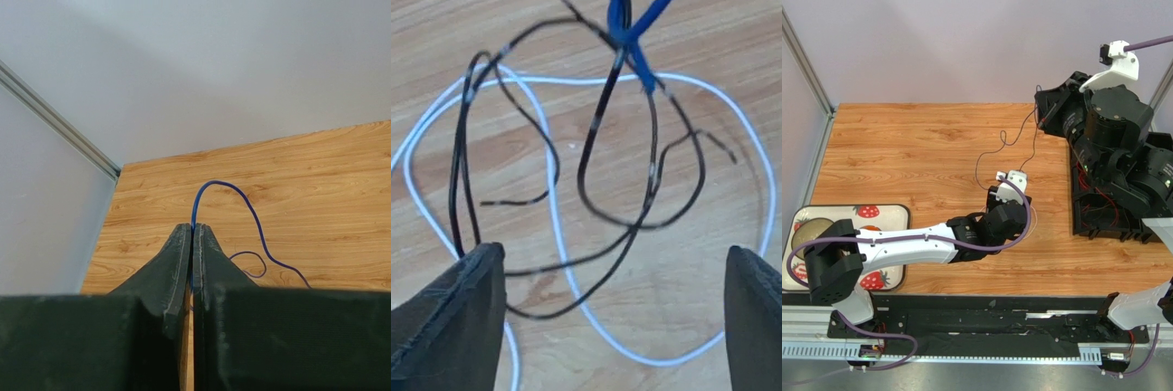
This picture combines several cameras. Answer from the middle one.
depth of the point at (646, 121) ... 0.31 m
the point at (738, 235) distance from viewpoint ... 0.30 m
depth to the point at (736, 286) ... 0.13 m
the point at (646, 121) to the point at (736, 286) straight line ... 0.19 m
depth to the point at (770, 375) ... 0.10 m
the point at (707, 273) z distance from camera ... 0.30 m
d(the point at (738, 235), the point at (707, 273)) ... 0.02 m
true distance the point at (699, 253) to the point at (472, 359) ... 0.20 m
